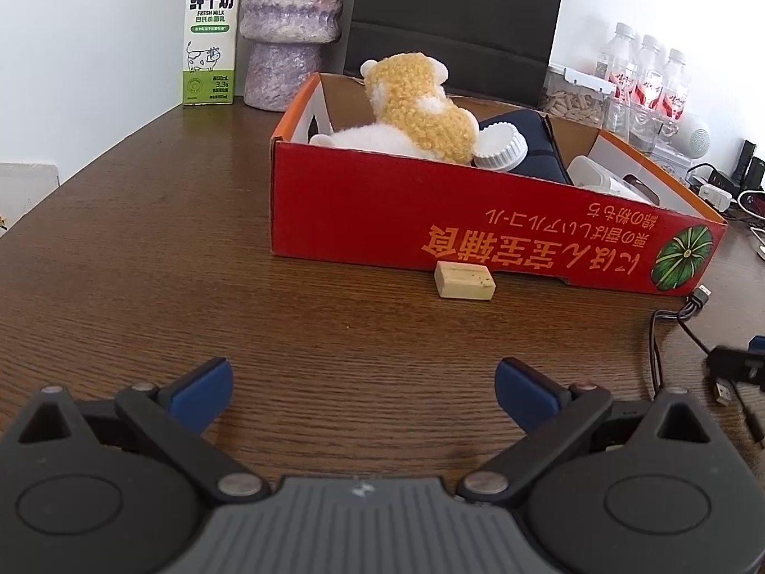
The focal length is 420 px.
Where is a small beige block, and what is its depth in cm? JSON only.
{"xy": [465, 279], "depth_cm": 22.9}
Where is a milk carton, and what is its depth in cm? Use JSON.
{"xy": [211, 22], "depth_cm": 46.0}
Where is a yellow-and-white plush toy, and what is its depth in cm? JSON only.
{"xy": [424, 118], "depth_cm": 26.1}
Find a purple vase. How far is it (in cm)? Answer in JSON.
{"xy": [291, 16], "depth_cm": 43.7}
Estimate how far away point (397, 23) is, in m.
0.453
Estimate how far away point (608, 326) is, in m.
0.229
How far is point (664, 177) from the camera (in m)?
0.311
